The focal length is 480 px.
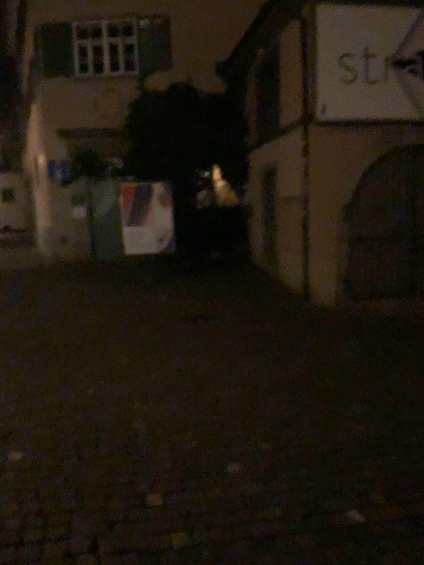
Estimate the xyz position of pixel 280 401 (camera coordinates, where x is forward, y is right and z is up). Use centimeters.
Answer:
(395, 57, -103)

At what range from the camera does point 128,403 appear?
3.78 metres

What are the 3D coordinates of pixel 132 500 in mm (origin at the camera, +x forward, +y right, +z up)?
(2541, -416, -1191)

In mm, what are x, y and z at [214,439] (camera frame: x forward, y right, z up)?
(3275, 22, -1113)

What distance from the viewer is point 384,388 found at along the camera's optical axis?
14.1ft

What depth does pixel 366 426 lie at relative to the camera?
3.55m

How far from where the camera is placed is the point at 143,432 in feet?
10.9

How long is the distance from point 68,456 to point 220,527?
1097 millimetres

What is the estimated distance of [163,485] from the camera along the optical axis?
2.70 m

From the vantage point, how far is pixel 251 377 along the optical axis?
449cm

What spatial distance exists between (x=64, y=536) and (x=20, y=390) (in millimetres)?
1970

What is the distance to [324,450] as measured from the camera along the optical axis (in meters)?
3.17

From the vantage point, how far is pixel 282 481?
110 inches

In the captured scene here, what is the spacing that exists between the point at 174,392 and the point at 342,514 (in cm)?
185

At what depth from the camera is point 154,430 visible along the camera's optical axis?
3.36 m
